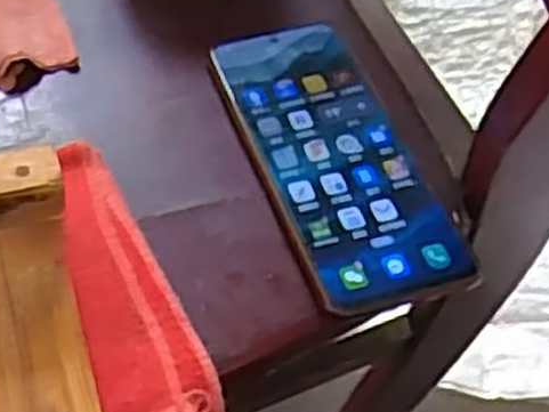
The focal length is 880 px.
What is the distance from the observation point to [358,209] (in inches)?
17.08

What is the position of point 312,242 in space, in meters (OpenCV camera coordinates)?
(0.016, 0.017, 0.421)

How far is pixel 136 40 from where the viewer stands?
19.26 inches

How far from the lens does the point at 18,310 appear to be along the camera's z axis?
36.1 centimetres

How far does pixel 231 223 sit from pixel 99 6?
0.163 m

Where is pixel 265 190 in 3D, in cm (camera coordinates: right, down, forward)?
(-0.6, -0.8, 44.1)

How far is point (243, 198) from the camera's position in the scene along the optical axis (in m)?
0.442

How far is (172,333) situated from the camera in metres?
0.387

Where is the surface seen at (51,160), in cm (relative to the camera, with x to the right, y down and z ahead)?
(-8.5, -1.7, 33.1)

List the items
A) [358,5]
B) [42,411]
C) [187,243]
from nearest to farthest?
[42,411] < [187,243] < [358,5]

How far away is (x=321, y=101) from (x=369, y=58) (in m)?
0.048

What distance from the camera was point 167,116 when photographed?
47.0 cm

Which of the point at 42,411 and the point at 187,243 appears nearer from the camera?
the point at 42,411

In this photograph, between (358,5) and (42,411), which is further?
(358,5)

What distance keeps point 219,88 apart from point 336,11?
0.298ft

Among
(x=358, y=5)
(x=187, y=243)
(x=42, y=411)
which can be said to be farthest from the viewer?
(x=358, y=5)

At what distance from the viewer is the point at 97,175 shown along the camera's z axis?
1.379ft

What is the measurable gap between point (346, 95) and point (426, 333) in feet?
0.653

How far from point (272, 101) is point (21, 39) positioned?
0.447 feet

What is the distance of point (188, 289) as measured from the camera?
40.1cm

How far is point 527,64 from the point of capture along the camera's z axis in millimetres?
391

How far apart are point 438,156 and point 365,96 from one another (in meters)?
0.047
